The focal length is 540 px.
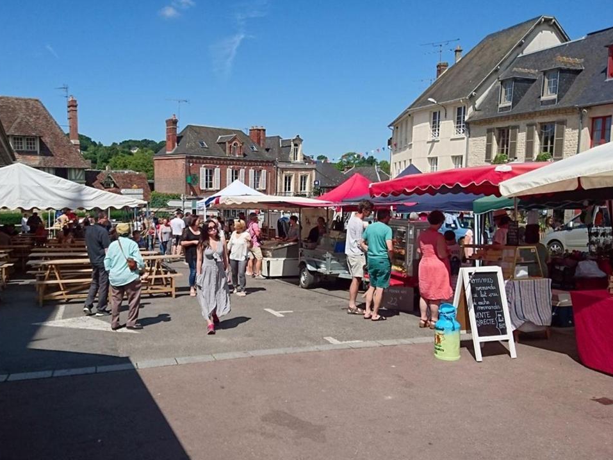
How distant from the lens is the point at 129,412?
4755 millimetres

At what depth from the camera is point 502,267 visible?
7.52 metres

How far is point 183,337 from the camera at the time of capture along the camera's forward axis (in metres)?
7.48

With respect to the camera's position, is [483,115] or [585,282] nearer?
[585,282]

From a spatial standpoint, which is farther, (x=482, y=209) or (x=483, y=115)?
(x=483, y=115)

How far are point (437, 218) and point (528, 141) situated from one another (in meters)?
24.4

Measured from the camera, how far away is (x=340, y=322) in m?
8.52

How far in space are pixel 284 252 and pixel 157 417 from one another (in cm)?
985

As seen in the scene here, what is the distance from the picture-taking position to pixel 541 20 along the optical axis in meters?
33.0

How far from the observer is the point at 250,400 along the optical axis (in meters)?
5.09

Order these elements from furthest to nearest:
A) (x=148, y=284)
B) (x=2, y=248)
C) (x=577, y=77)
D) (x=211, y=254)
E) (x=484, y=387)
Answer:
(x=577, y=77)
(x=2, y=248)
(x=148, y=284)
(x=211, y=254)
(x=484, y=387)

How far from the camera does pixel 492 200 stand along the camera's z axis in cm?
1359

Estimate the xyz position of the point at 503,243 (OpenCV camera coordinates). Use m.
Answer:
(3.51, 0.23, 9.59)

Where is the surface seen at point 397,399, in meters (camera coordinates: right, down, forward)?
(0.87, 1.63, 5.17)

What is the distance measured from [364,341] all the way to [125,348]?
313 cm

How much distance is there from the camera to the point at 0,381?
5.55 m

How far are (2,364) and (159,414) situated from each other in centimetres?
261

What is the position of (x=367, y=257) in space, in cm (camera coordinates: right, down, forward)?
(95, 43, 833)

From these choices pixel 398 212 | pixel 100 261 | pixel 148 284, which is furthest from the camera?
pixel 398 212

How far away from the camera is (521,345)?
7.21m

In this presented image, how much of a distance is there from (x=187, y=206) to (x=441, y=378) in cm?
2742

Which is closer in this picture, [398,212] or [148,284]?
[148,284]

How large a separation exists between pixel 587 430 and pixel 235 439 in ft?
9.54
